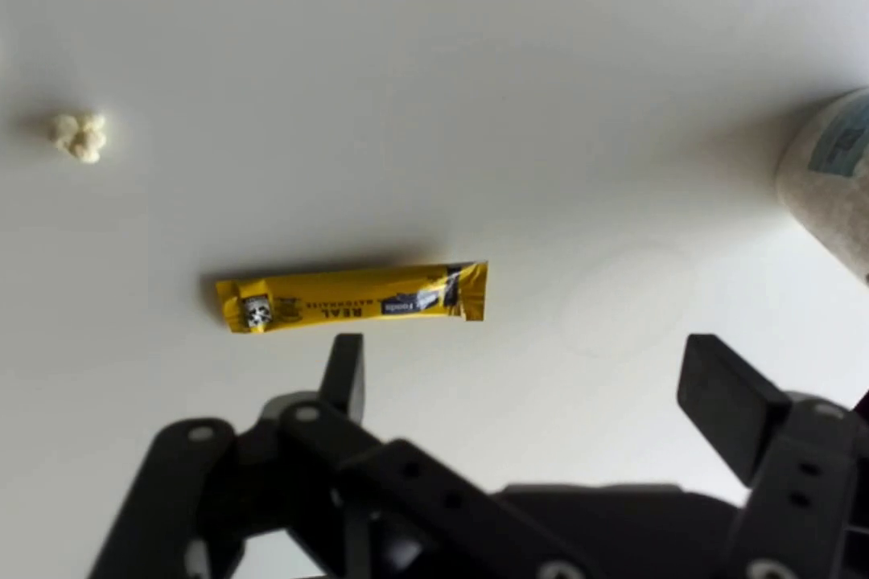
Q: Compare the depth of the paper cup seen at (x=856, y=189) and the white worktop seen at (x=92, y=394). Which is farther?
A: It's the white worktop.
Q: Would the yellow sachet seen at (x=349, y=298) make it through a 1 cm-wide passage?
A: No
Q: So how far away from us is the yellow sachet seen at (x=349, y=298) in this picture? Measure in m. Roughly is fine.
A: That's 0.24 m.
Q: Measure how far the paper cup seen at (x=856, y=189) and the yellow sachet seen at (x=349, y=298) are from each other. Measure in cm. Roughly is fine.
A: Straight line: 19 cm.
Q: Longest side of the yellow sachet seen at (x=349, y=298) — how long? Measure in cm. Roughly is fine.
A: Somewhere around 11 cm.
